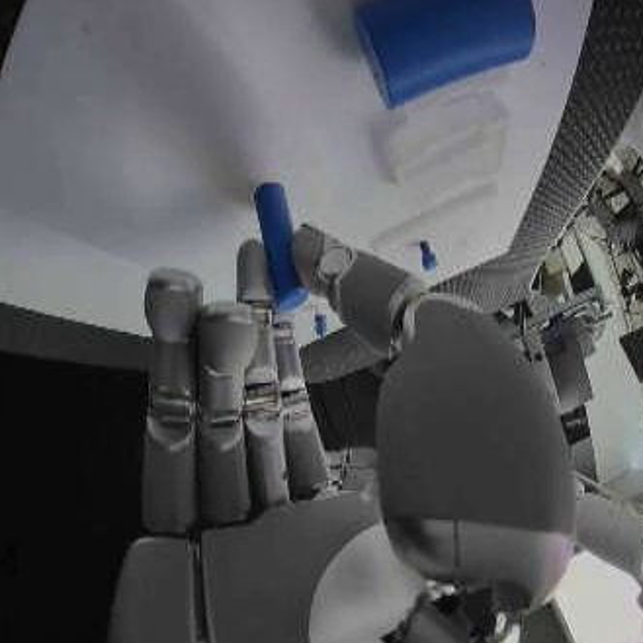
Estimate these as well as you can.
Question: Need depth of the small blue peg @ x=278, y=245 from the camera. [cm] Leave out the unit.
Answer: 11.4

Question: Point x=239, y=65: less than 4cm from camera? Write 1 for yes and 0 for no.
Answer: 0

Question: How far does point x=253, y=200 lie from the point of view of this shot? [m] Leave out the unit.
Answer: 0.142

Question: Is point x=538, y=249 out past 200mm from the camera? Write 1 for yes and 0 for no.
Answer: 1

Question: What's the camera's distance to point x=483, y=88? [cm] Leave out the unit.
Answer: 10.1

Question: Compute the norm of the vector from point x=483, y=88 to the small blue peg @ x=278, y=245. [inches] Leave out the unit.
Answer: 5.0

